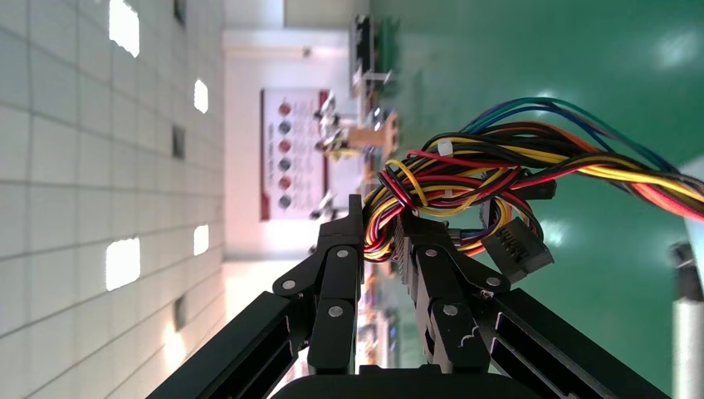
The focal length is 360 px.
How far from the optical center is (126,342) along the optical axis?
171.34 inches

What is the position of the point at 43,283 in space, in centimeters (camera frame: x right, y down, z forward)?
(-279.6, 72.2, 323.2)

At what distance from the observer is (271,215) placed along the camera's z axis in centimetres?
763.7

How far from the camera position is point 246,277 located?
7.569 m

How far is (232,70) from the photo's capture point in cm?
768.5

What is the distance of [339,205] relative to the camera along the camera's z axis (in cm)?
726.8

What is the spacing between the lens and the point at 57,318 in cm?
337.0

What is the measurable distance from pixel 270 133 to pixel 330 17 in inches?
108.75

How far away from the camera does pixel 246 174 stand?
765.4cm

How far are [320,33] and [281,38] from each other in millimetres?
836

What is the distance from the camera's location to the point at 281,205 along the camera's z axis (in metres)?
7.639

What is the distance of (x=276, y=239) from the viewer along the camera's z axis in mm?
7608

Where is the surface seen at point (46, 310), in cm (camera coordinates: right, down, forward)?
(-278.5, 97.4, 324.5)

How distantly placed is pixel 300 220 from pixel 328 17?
4.356m

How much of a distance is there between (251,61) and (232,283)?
15.560ft

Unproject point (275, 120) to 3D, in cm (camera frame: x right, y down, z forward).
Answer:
(-163.7, -172.4, 758.3)

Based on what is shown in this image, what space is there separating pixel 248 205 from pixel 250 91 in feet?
8.016

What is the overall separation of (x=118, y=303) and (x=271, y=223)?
143.44 inches
